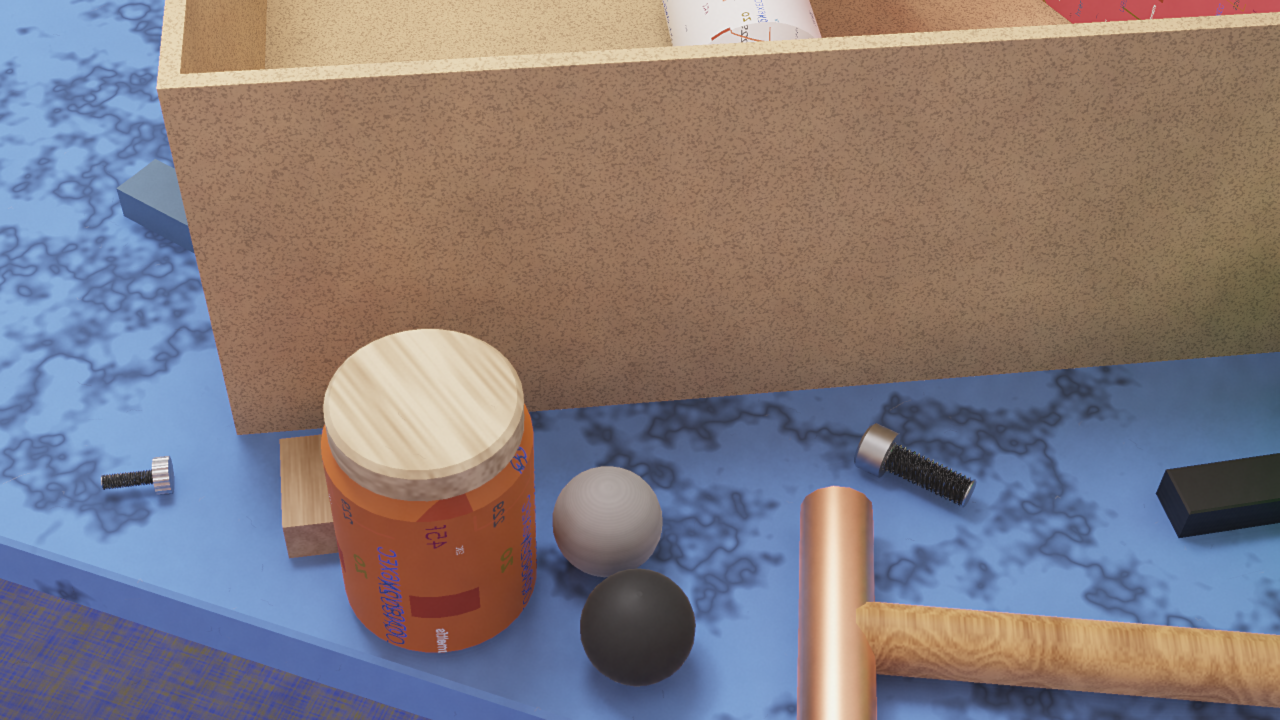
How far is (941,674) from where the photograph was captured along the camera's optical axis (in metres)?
0.57

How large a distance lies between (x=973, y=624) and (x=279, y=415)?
0.27 meters

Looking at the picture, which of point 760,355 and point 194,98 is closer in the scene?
point 194,98

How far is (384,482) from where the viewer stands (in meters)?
0.52

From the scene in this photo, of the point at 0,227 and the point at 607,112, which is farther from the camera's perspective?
the point at 0,227

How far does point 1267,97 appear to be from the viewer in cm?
58.9

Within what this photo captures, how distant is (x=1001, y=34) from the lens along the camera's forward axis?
1.827 feet

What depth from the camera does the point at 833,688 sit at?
21.69 inches

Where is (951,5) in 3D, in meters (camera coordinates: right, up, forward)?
(0.159, 0.181, 0.850)

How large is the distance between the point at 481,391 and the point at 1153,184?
263 mm

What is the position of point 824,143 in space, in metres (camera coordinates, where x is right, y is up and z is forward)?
(0.064, 0.075, 0.578)

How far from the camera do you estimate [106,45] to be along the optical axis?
2.665 ft

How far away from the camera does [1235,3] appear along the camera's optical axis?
745mm

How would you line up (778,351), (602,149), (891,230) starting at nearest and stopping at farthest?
(602,149) < (891,230) < (778,351)

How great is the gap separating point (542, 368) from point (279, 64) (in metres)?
0.25

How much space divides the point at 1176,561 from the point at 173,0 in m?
0.41

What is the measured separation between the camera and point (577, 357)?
25.31 inches
